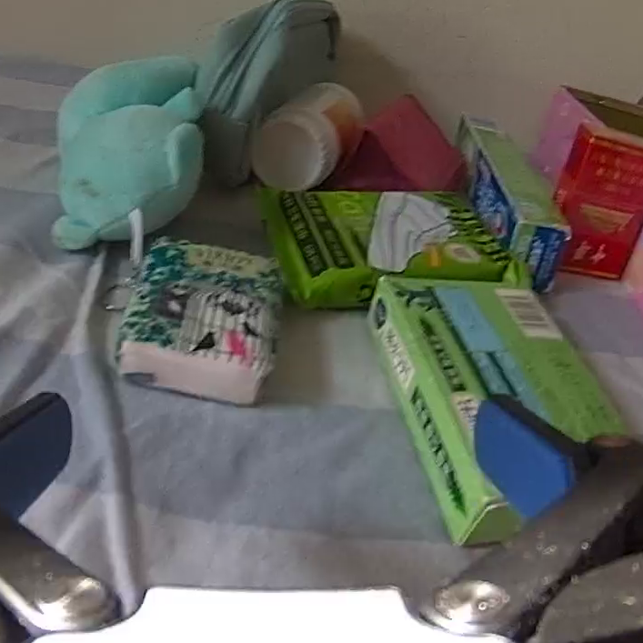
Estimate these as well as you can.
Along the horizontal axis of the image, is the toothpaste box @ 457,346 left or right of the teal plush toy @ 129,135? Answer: right
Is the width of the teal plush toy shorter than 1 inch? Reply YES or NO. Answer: NO
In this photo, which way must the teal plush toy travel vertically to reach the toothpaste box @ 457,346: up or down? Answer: down
